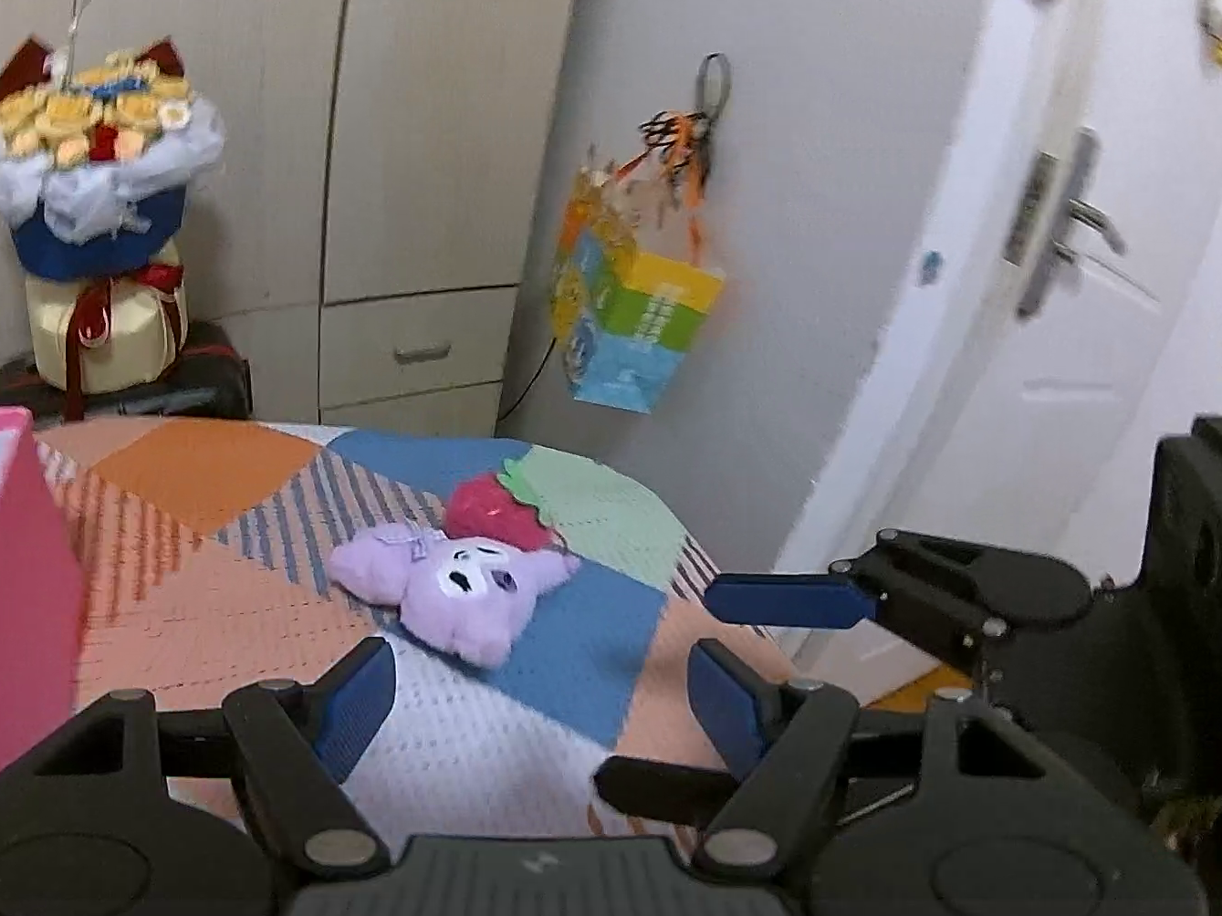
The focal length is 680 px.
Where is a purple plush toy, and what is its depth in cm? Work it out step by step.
Position in the image: (453, 588)
Opposite edges: (329, 575), (533, 611)
Size in pixels = √((533 − 329)² + (611 − 575)²) = 207 px
Actual size ≈ 10.1 cm
Distance = focal length × actual size / size in pixels = 680 × 10.1 / 207 = 33.2 cm
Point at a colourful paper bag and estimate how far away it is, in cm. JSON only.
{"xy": [633, 322], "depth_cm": 70.5}
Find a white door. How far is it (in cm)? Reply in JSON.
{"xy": [1083, 246], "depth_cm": 53.6}
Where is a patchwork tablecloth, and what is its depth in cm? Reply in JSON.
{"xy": [235, 587], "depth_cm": 32.5}
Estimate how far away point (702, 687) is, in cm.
13.2
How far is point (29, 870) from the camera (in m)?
0.046
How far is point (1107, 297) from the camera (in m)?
0.643
